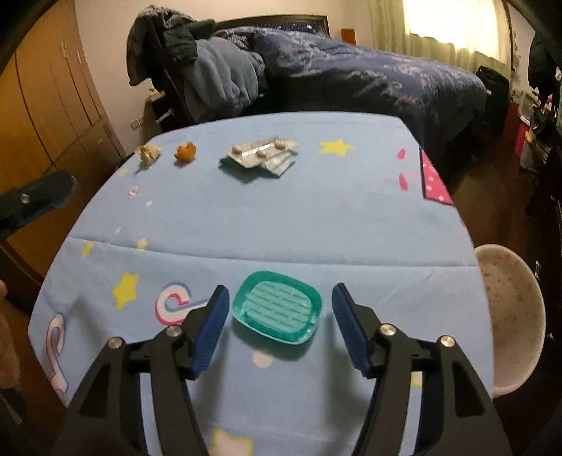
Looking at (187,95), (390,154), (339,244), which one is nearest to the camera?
(339,244)

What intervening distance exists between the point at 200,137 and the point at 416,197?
365 mm

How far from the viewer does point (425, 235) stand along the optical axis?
15.1 centimetres

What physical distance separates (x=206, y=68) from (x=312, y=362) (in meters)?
0.817

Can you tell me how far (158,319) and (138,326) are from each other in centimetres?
2.3

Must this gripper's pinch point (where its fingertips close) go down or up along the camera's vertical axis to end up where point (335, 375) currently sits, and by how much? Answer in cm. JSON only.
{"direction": "down", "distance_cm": 4.5}

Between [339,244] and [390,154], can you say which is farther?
[390,154]

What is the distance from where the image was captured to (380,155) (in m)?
0.234

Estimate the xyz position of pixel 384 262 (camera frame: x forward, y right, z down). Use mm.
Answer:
(144, 75, 21)

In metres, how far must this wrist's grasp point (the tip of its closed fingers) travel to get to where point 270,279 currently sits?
0.015

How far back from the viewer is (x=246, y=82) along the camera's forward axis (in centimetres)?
65.2

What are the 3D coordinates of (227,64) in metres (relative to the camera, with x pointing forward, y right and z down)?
(0.576, -0.191, -0.598)

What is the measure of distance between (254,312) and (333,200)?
0.401 feet

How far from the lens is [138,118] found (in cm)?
151.6

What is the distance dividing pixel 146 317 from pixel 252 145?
222mm

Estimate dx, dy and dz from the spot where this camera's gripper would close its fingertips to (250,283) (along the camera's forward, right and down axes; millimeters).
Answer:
(10, -22, -3)

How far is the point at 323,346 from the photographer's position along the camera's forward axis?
4.53 inches

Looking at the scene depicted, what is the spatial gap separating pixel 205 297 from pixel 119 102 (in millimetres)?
2250

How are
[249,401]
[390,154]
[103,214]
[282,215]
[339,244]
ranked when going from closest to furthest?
[249,401] < [339,244] < [282,215] < [390,154] < [103,214]

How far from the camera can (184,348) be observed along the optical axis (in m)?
0.069

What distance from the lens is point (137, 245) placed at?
19.5 cm

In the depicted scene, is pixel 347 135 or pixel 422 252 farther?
pixel 347 135

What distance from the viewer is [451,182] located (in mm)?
875

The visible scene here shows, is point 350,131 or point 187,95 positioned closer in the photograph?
point 350,131

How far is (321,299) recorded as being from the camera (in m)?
0.127

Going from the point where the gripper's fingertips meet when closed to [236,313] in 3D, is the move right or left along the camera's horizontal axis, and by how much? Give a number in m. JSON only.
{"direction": "left", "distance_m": 0.030}

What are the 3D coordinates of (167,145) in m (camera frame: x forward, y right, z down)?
(0.374, -0.235, -0.182)
